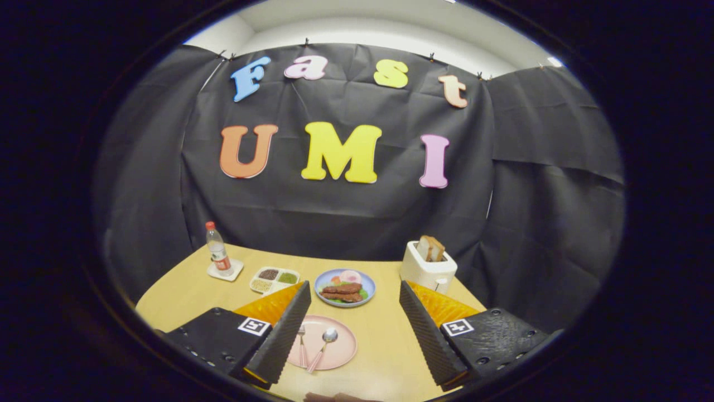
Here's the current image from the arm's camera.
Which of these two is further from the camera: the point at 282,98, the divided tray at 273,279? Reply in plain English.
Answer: The point at 282,98, it's more distant.
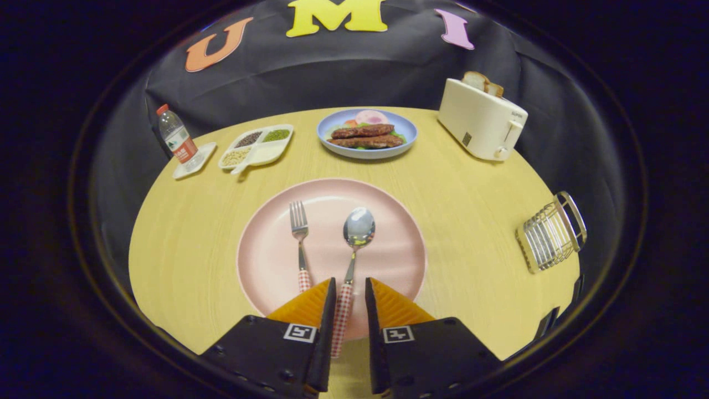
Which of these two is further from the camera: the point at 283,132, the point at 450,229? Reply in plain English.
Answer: The point at 283,132, it's more distant.
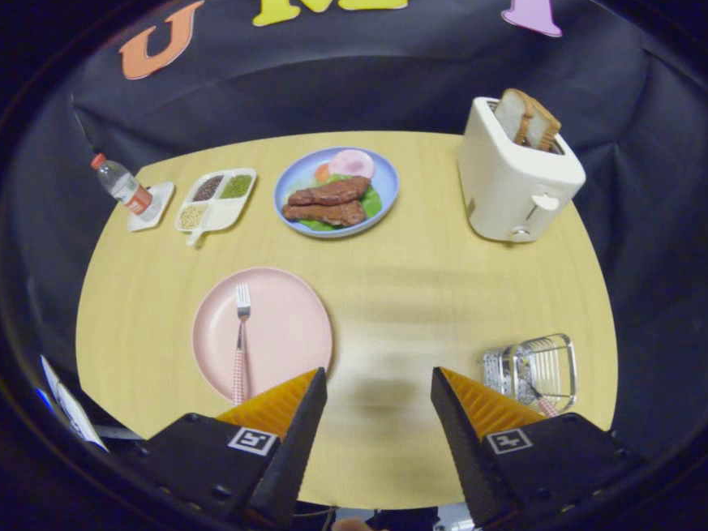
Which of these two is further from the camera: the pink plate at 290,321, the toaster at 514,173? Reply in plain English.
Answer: The pink plate, it's more distant.
